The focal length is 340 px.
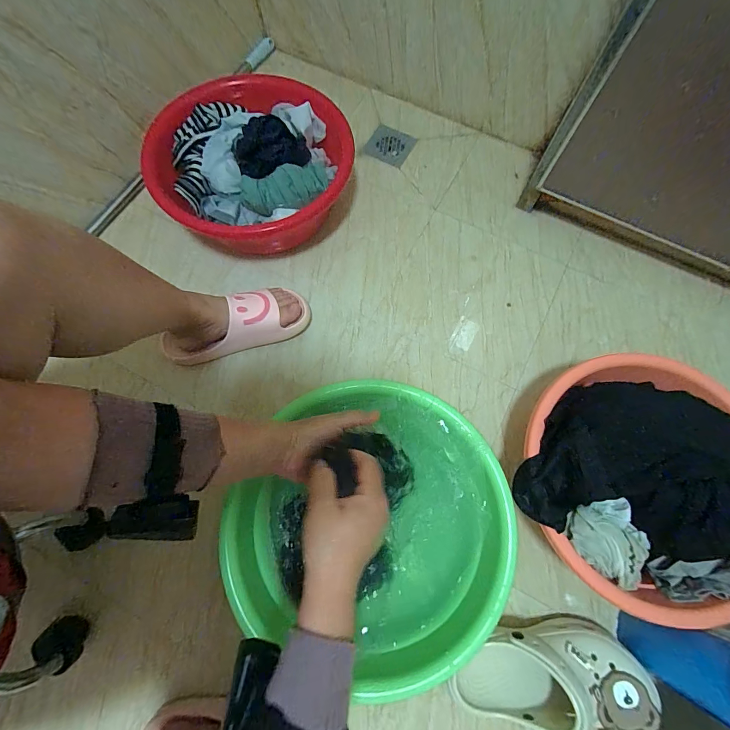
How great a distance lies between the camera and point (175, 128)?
2.208ft

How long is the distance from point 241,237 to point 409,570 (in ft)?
1.945

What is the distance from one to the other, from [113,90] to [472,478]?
36.80 inches

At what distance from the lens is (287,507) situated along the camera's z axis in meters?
0.504

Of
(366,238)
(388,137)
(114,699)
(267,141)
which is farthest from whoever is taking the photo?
(388,137)

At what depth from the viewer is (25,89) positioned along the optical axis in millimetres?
564

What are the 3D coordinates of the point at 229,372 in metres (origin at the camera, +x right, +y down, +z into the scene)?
(-0.246, 0.014, 0.632)

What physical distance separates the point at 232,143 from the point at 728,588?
3.252ft

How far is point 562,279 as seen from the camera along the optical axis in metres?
0.679

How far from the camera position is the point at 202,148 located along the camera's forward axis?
2.117 ft

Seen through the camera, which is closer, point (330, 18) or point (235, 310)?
point (235, 310)

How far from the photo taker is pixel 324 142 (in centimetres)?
68.9

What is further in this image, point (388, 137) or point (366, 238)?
point (388, 137)

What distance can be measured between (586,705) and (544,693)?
0.203ft

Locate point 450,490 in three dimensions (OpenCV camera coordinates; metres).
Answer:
(0.122, 0.177, 0.478)

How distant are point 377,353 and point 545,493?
35.2 cm

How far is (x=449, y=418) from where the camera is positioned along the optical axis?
1.551 feet

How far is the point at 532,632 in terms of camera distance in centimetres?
45.9

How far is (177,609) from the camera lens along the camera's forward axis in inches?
21.46

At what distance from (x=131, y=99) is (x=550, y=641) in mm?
1161

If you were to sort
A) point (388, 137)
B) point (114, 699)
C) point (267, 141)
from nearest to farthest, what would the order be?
point (114, 699) < point (267, 141) < point (388, 137)

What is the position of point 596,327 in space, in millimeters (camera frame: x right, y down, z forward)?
(436, -70, 637)
